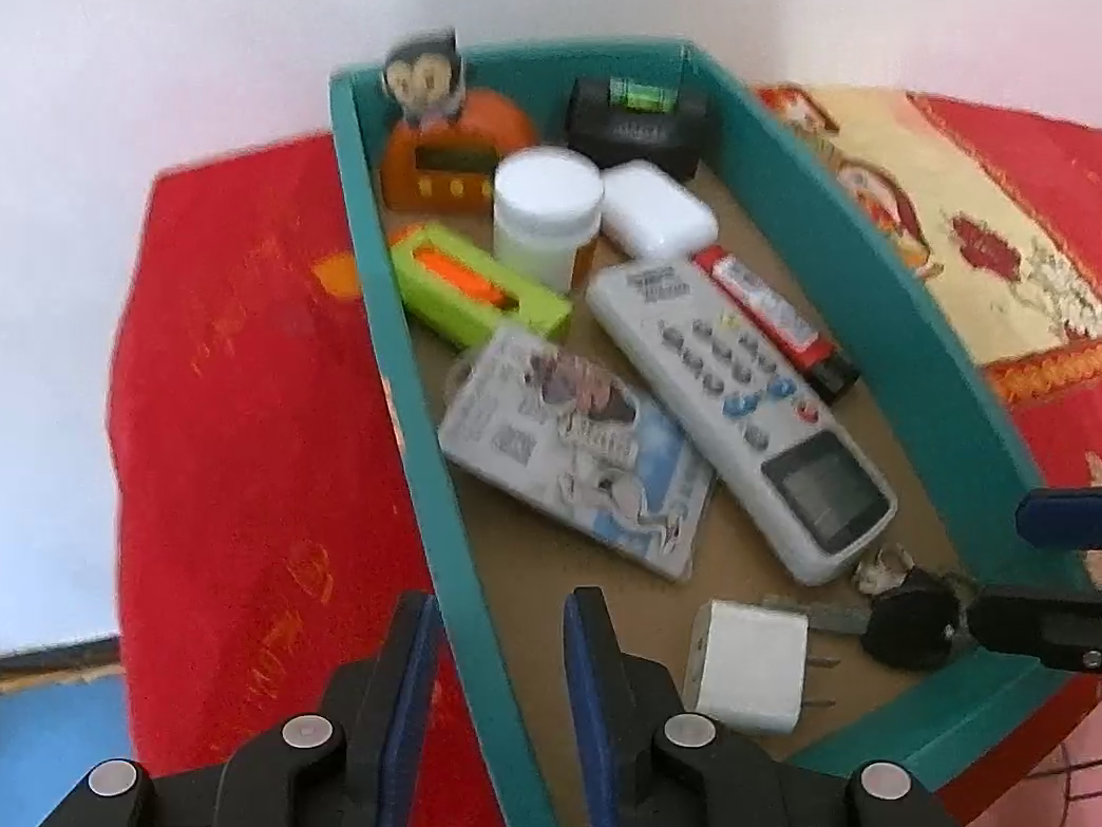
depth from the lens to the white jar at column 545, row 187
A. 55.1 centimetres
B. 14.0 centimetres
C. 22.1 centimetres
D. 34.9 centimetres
C
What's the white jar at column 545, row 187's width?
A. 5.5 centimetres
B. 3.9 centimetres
B
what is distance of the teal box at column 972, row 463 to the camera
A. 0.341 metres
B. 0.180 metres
B
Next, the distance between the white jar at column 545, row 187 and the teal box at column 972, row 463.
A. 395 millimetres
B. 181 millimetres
B
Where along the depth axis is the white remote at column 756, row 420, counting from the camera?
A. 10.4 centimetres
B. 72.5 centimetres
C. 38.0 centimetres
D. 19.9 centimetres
D
